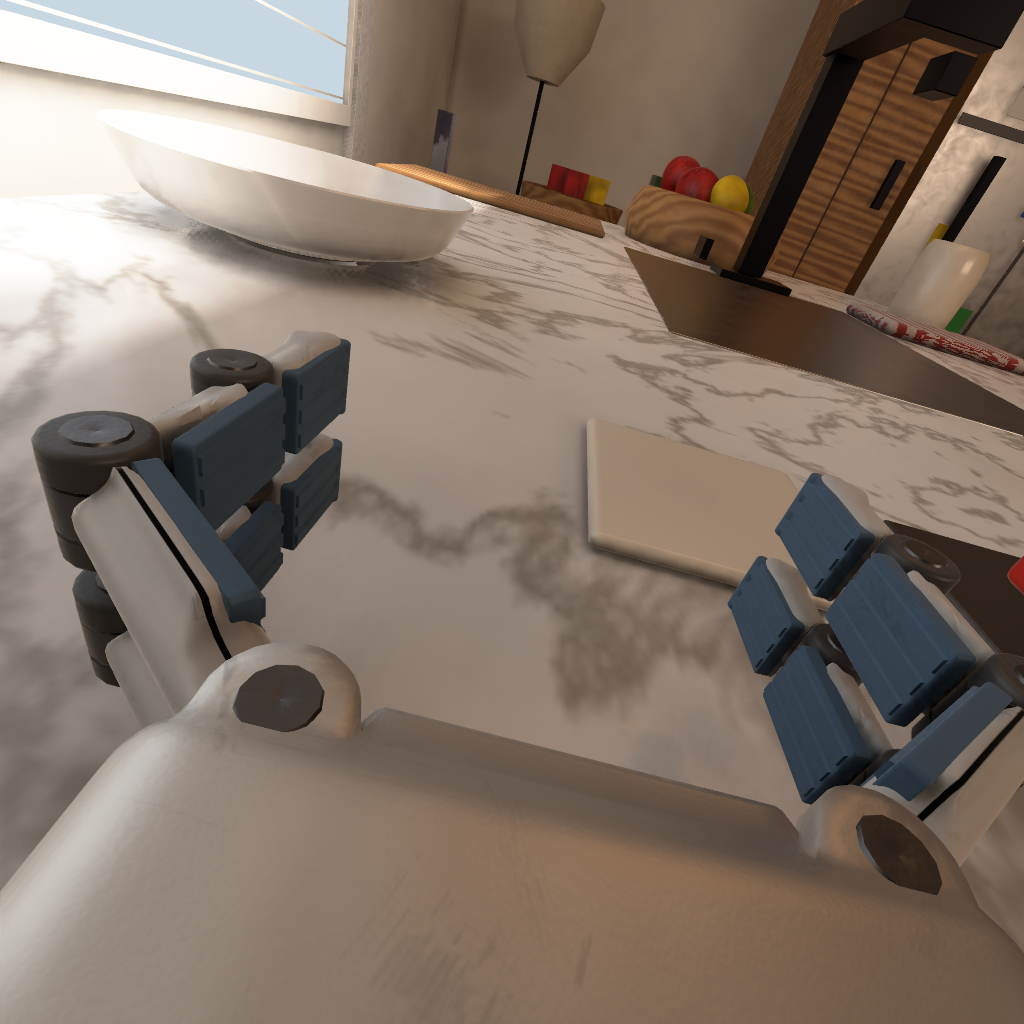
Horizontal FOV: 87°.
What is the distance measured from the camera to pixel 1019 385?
1.045 meters

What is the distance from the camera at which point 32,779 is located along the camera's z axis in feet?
0.362

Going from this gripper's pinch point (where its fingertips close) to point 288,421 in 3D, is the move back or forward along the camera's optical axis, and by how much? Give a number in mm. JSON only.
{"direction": "back", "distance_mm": 33}

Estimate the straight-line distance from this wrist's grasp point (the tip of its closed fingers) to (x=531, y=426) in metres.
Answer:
0.173

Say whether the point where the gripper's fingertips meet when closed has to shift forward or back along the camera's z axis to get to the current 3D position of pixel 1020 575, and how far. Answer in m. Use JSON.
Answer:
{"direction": "forward", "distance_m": 0.036}

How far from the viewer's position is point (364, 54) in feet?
6.113

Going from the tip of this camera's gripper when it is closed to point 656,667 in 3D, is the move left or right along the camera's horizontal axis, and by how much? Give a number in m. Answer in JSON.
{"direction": "right", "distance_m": 0.036}

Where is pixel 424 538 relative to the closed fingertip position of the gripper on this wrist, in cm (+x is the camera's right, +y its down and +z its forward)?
(-4.6, 1.8, 5.8)

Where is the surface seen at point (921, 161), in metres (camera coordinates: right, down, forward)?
(1.892, -1.620, 2.492)

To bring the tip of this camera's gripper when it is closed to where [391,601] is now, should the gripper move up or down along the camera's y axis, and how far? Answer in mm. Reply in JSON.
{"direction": "down", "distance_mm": 37}

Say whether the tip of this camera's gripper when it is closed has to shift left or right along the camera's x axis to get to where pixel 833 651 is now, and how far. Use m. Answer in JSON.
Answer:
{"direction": "right", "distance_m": 0.061}

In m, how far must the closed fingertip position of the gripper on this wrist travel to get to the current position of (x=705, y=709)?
0.088

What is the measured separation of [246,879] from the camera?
3.7cm

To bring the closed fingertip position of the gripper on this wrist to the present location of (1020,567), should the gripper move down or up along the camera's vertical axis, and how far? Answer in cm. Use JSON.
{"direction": "down", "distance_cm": 2.6}

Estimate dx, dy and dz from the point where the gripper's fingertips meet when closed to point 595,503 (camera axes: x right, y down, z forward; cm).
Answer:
(2.5, 0.4, 9.7)

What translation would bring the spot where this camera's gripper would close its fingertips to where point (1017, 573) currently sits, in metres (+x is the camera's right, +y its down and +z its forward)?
(0.161, 0.029, 0.037)

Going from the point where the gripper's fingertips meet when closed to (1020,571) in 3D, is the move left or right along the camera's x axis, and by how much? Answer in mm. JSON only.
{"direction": "right", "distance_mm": 161}
